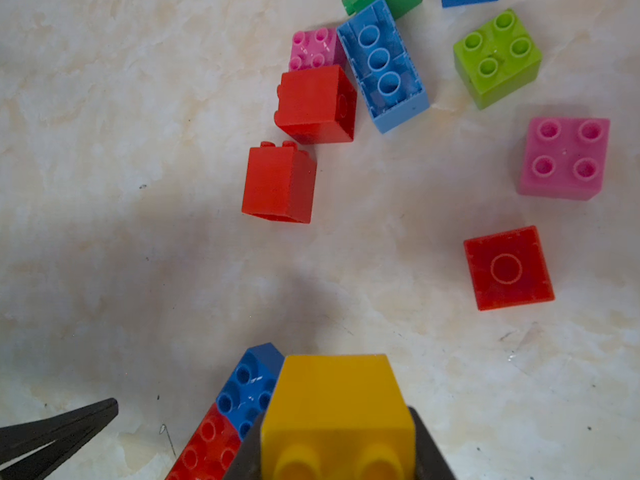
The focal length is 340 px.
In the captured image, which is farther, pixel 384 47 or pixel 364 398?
pixel 384 47

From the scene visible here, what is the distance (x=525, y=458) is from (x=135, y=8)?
44.3 cm

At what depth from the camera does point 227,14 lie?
27.9cm

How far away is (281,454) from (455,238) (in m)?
0.148

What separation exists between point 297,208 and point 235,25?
164mm

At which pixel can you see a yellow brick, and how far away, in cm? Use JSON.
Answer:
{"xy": [337, 464], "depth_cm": 7.1}

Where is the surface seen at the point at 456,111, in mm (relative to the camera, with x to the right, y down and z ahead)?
(79, -69, 193)

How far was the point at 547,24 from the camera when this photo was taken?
0.578ft

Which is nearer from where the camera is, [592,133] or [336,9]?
[592,133]

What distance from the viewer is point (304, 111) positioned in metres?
0.201

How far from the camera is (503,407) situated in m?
0.168

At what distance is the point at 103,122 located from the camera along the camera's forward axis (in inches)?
13.07

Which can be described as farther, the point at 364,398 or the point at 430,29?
the point at 430,29

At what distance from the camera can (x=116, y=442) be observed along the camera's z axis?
28.1cm

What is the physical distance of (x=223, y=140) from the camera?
267 millimetres

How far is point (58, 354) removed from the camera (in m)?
0.325

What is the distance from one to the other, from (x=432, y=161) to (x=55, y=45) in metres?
0.426

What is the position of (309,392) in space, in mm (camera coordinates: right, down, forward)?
(-2, 36, 87)
